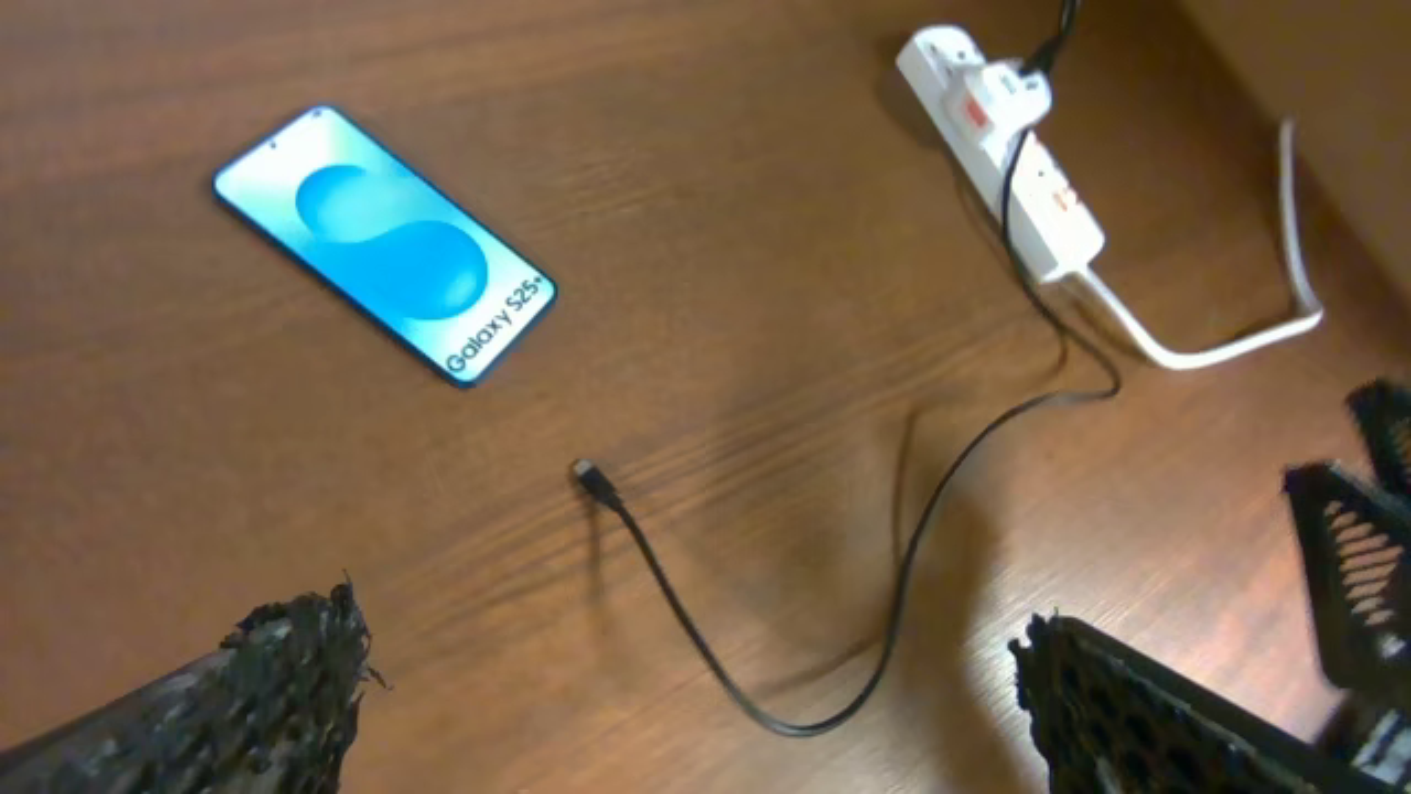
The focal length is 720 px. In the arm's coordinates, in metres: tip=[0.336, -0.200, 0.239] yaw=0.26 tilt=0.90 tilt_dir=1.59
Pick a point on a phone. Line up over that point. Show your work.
Phone: pixel (393, 245)
Spot straight below the gripper: (536, 687)
Error right in the picture ≈ -0.093 m
Error up in the picture ≈ 0.203 m
Picture right, in the arm's axes = (cos(yaw), sin(yaw)) = (cos(0.26), sin(0.26)) = (0.966, 0.257)
Picture up, in the arm's axes = (-sin(yaw), cos(yaw)) = (-0.257, 0.966)
Move = error right × picture right + error up × picture up = -0.093 × (0.966, 0.257) + 0.203 × (-0.257, 0.966) = (-0.142, 0.172) m
Goal = tip + move = (0.336, -0.200) + (-0.142, 0.172) = (0.194, -0.028) m
Length of the move = √((-0.142)² + 0.172²) = 0.223 m
Lined up to begin with (within 0.02 m)? 0.223 ≥ 0.02, so no
